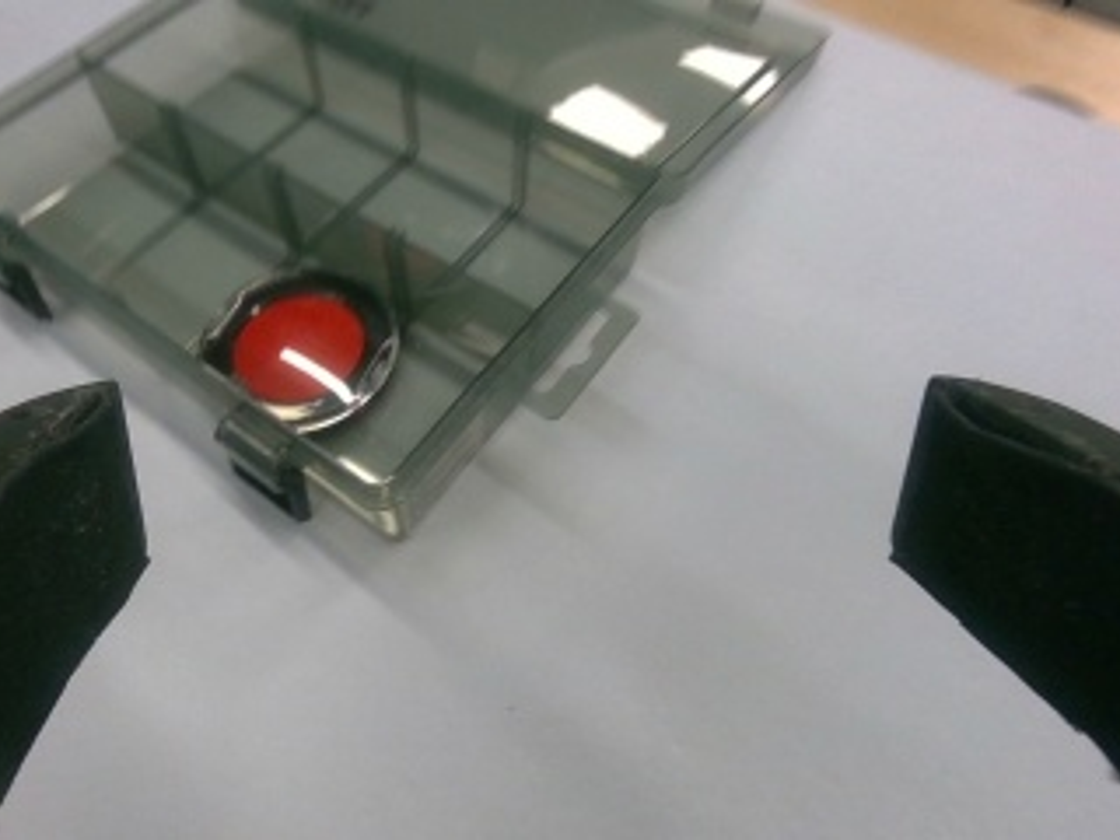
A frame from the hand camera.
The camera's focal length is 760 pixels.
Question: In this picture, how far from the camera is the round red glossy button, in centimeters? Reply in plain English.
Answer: Depth: 23.6 cm.

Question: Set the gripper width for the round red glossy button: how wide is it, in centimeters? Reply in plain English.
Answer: Roughly 4.0 cm.

